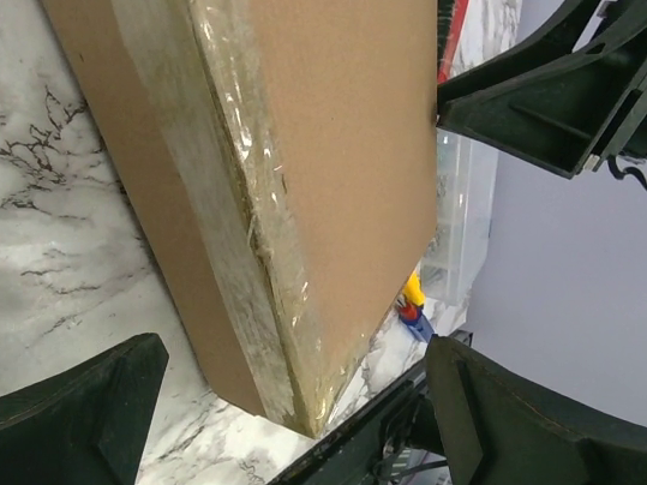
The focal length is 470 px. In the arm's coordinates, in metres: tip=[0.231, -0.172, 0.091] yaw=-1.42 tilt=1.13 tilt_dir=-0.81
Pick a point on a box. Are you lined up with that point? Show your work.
Box: at (264, 119)
Spot straight below the gripper: (124, 301)
Error right in the image ≈ 0.008 m
Error up in the image ≈ 0.068 m
Image right, in the arm's axes = (cos(yaw), sin(yaw)) = (cos(-1.42), sin(-1.42)) = (0.150, -0.989)
Image up, in the arm's axes = (-sin(yaw), cos(yaw)) = (0.989, 0.150)
Move = error right × image right + error up × image up = 0.008 × (0.150, -0.989) + 0.068 × (0.989, 0.150) = (0.068, 0.002) m
Goal = tip + move = (0.231, -0.172) + (0.068, 0.002) = (0.299, -0.170) m
Length of the move = √(0.068² + 0.002²) = 0.068 m
Lined up (within 0.02 m)? 0.068 ≥ 0.02, so no
